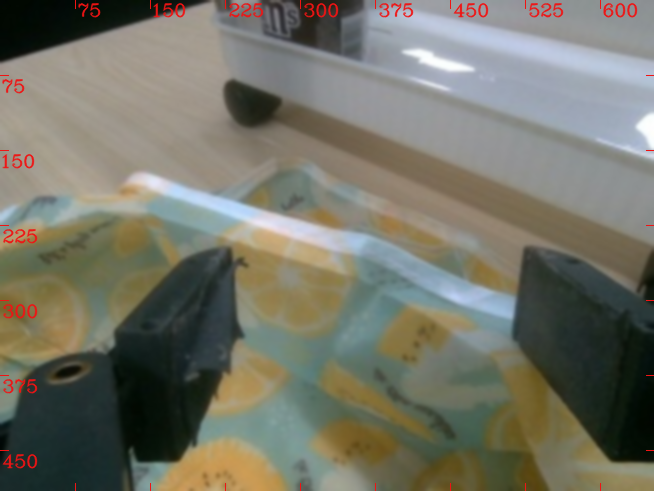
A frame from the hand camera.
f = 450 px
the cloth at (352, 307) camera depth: 146 mm.
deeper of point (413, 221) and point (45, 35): Point (45, 35).
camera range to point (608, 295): 74 mm.
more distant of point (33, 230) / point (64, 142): Point (64, 142).
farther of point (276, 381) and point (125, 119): Point (125, 119).
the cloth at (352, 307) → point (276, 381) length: 53 mm.
